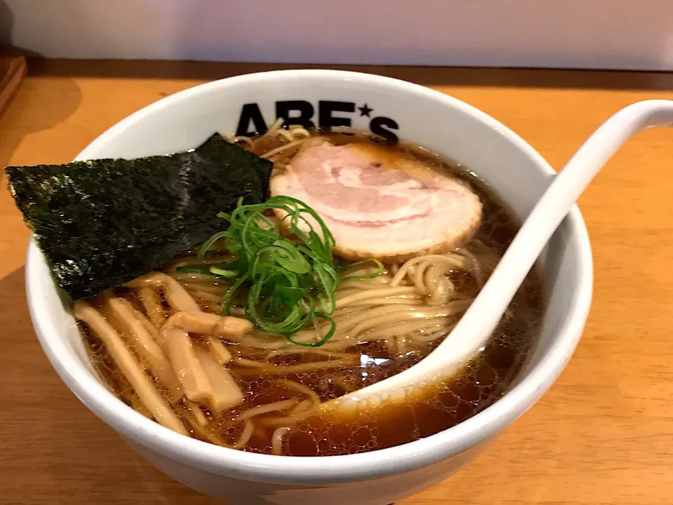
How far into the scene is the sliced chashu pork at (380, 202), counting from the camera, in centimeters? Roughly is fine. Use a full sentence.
In camera coordinates, the sliced chashu pork at (380, 202) has a depth of 36 cm.

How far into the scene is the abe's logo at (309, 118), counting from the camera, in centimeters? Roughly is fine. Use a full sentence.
In camera coordinates, the abe's logo at (309, 118) has a depth of 38 cm.

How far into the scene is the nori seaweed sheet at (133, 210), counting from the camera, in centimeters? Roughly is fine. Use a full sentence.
In camera coordinates, the nori seaweed sheet at (133, 210) has a depth of 32 cm.

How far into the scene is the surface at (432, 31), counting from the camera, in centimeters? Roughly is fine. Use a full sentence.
In camera coordinates, the surface at (432, 31) has a depth of 47 cm.

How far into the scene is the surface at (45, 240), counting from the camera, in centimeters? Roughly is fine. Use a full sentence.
In camera coordinates, the surface at (45, 240) has a depth of 29 cm.

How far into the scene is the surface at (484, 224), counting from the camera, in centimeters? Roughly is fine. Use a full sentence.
In camera coordinates, the surface at (484, 224) has a depth of 35 cm.

